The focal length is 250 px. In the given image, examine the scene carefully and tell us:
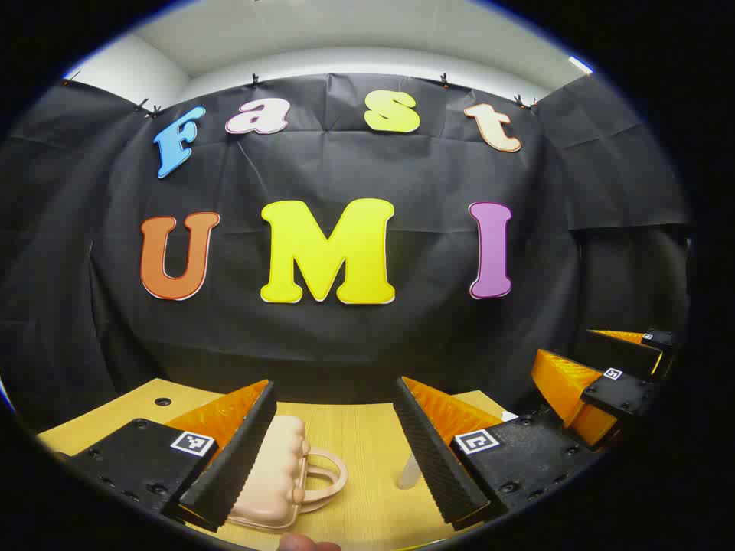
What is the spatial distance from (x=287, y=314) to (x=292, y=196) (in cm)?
33.9

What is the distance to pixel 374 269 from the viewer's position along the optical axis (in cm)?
58.6

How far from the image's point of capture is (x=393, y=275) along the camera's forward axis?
59.1 cm

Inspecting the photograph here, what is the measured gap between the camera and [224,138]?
1.797 ft

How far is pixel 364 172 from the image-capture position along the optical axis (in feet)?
1.96

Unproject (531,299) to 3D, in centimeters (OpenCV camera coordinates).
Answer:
(51.9, 8.2, 63.4)

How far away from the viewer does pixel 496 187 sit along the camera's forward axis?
64.7 cm

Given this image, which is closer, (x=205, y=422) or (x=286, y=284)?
(x=205, y=422)

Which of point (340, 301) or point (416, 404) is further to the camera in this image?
point (340, 301)

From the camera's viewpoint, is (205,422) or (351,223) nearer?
(205,422)

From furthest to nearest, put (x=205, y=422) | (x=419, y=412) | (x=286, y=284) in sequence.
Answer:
(x=286, y=284) > (x=419, y=412) > (x=205, y=422)

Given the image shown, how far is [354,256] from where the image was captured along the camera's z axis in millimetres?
581

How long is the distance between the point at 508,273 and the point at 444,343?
0.982ft

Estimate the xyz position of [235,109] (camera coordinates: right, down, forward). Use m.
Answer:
(-0.431, -0.664, 0.553)

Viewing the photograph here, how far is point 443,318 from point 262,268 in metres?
0.48

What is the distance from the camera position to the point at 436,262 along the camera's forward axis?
0.61 meters

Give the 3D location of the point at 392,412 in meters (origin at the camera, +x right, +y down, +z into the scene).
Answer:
(0.076, 0.405, 0.544)

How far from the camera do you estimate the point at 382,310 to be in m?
0.58

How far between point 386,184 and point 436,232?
0.19m

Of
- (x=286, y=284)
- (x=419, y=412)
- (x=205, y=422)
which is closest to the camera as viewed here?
(x=205, y=422)

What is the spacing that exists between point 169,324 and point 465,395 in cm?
89.8

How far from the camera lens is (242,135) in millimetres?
555

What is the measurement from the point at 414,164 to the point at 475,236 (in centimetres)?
28.3
